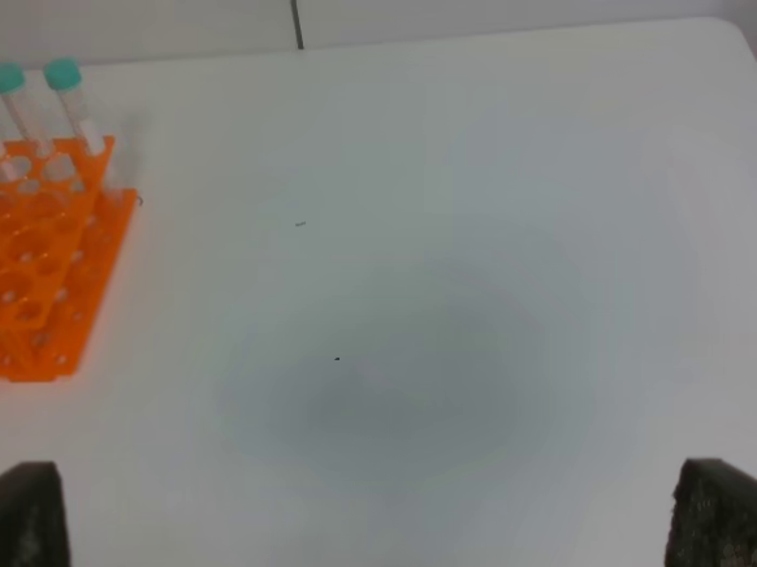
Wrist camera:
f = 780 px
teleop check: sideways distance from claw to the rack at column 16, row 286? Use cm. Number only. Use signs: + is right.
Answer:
-19.4
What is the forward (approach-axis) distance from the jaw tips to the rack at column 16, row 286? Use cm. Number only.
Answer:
34.2
